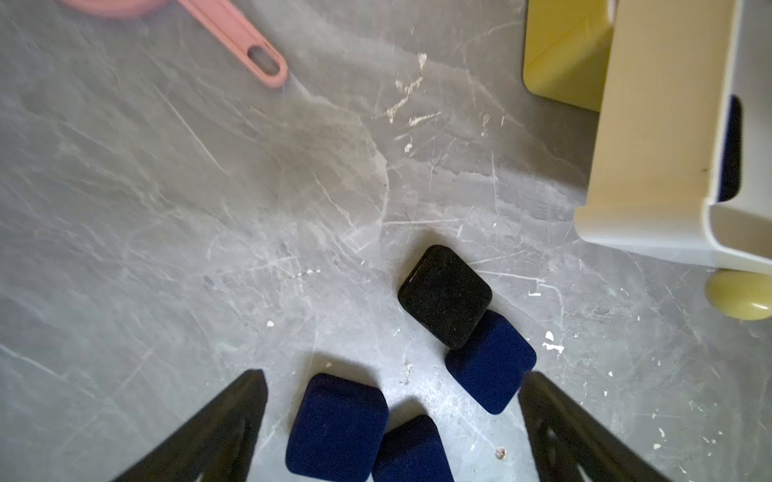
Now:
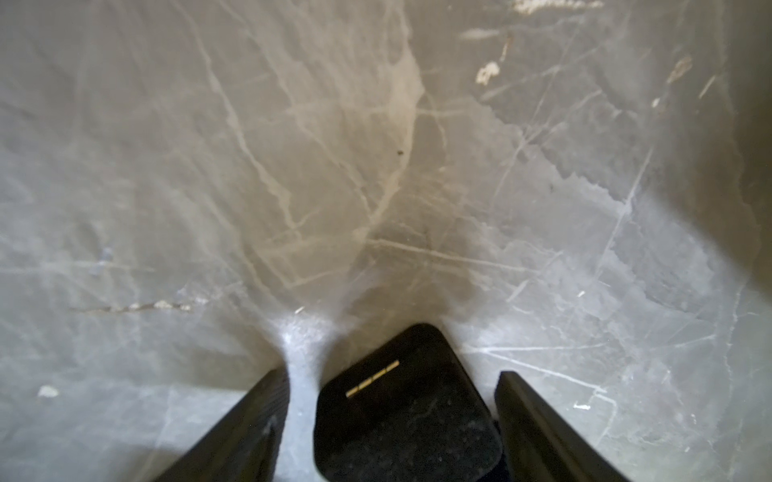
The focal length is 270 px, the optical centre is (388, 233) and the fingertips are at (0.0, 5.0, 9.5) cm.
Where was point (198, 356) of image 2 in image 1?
[325, 295]
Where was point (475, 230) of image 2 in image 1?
[426, 207]
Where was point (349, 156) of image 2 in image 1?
[366, 192]
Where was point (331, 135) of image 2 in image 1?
[358, 187]
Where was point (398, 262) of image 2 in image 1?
[398, 230]
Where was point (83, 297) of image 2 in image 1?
[282, 274]
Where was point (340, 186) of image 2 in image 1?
[366, 204]
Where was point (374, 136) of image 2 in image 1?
[374, 182]
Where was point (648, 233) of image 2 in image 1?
[513, 186]
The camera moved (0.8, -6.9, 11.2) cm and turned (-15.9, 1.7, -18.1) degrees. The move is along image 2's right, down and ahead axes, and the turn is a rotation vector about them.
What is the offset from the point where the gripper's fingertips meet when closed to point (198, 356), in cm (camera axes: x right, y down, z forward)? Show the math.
In image 1: (325, 295)
Lens distortion: small
Corrected for the turn = (325, 295) rotated by (15.9, -1.7, 18.1) degrees = (313, 197)
Disparity in y = 197 - 356 = -159 px
Pixels from centre = 197 - 233 = -36 px
Depth = (focal length * move down - pixels from centre * move ahead) / disparity = (270 * (-6.9) - (-36) * 11.2) / (-159) = (-1863 - (-403.2)) / (-159) = -1459.8 / (-159) = 9.2 cm
Right of the camera ~ -6.5 cm
Down from the camera ~ 3.9 cm
Offset = (right, down, depth) - fingertips = (-6.5, 3.9, 9.2) - (0.0, 5.0, 9.5) = (-6.5, -1.1, -0.3) cm
Would closing now pinch that exact spot? no
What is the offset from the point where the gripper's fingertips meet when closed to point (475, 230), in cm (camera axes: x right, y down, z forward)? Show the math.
In image 1: (426, 207)
Lens distortion: small
Corrected for the turn = (426, 207) rotated by (15.9, -1.7, 18.1) degrees = (439, 142)
Disparity in y = 142 - 230 = -88 px
Pixels from centre = 142 - 233 = -91 px
Depth = (focal length * move down - pixels from centre * move ahead) / disparity = (270 * (-6.9) - (-91) * 11.2) / (-88) = (-1863 - (-1019.2)) / (-88) = -843.8 / (-88) = 9.6 cm
Right of the camera = (x - centre x) * depth / focal length = (475 - 388) * 9.6 / 270 = 3.1 cm
Down from the camera = (y - centre y) * depth / focal length = (230 - 233) * 9.6 / 270 = -0.1 cm
Offset = (right, down, depth) - fingertips = (3.1, -0.1, 9.6) - (0.0, 5.0, 9.5) = (3.1, -5.1, 0.1) cm
Would closing now pinch that exact spot? no
